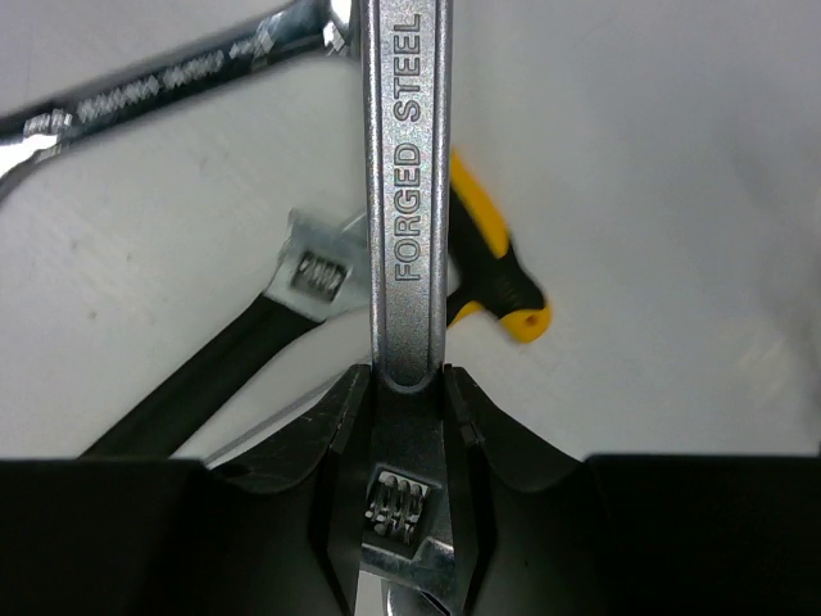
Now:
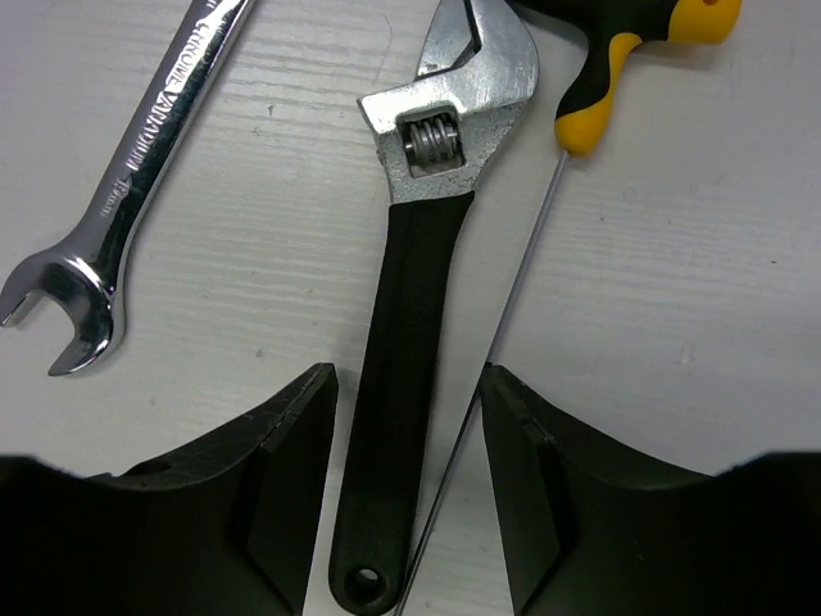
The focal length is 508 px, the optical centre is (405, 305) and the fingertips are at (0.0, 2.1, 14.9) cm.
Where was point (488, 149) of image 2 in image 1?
[350, 305]
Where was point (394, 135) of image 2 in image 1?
[298, 254]
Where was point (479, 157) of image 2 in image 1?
[341, 305]
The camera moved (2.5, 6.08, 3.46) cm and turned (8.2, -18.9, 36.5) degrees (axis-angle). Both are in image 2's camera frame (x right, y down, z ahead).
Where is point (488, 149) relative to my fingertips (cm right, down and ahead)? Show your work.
Same point in image 1: (350, 305)
Lens distortion: small
With the camera's turn undone = (350, 305) rotated by (-8.2, 18.9, -36.5) degrees = (543, 355)
Shift in y = 355 − 149 = 206 px
Pixels from centre = 355 − 305 = 50 px
Depth = (focal length × move down − pixels from centre × move ahead) / shift = (508 × 6.08 − 50 × 3.46) / 206 = (3088.64 − 173) / 206 = 2915.64 / 206 = 14.2 cm
Right of the camera = (x − centre x) × depth / focal length = (488 − 405) × 14.2 / 508 = 2.3 cm
Down from the camera = (y − centre y) × depth / focal length = (149 − 305) × 14.2 / 508 = -4.4 cm
Offset = (right, down, depth) − fingertips = (2.3, -4.4, 14.2) − (0.0, 2.1, 14.9) = (2.3, -6.5, -0.7) cm
Between the fingers? no
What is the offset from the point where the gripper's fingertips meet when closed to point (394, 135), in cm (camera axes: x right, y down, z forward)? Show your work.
Same point in image 1: (298, 254)
Lens distortion: small
With the camera's turn undone = (298, 254) rotated by (-8.2, 18.9, -36.5) degrees = (470, 344)
Shift in y = 344 − 135 = 209 px
Pixels from centre = 344 − 305 = 39 px
Depth = (focal length × move down − pixels from centre × move ahead) / shift = (508 × 6.08 − 39 × 3.46) / 209 = (3088.64 − 134.94) / 209 = 2953.7 / 209 = 14.1 cm
Right of the camera = (x − centre x) × depth / focal length = (394 − 405) × 14.1 / 508 = -0.3 cm
Down from the camera = (y − centre y) × depth / focal length = (135 − 305) × 14.1 / 508 = -4.7 cm
Offset = (right, down, depth) − fingertips = (-0.3, -4.7, 14.1) − (0.0, 2.1, 14.9) = (-0.3, -6.8, -0.8) cm
Between the fingers? no
